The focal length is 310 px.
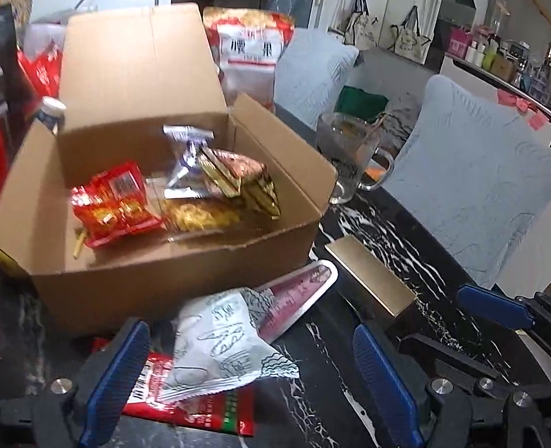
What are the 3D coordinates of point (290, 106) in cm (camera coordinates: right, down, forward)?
(4.3, -31.1, 78.6)

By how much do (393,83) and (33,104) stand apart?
2365 mm

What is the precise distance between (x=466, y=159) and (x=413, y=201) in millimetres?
178

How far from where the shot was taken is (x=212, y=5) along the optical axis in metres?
3.060

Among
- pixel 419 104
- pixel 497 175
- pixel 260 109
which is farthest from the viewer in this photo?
pixel 419 104

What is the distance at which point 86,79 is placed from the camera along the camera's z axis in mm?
334

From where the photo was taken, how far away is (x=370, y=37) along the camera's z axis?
191.9cm

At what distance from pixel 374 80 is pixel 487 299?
2.458 metres

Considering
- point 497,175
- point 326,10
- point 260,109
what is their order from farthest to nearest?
point 326,10, point 497,175, point 260,109

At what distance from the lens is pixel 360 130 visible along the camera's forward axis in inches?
16.61

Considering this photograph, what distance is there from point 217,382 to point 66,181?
33.4 centimetres

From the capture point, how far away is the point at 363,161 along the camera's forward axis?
1.296ft

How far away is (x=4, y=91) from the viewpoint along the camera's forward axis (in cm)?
24.8

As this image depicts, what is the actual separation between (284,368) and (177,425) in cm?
9.5

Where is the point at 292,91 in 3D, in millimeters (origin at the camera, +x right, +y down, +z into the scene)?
(51, -354, 782)

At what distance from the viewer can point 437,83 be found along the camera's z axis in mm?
675

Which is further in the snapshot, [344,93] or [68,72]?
[344,93]

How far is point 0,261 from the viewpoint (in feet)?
0.696

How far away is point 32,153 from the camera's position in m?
0.233

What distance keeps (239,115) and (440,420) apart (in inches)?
15.40

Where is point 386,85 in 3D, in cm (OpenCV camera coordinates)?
(87.4, -107.1, 215.4)

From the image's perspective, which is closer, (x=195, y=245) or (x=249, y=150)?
(x=195, y=245)

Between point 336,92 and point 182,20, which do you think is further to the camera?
point 336,92
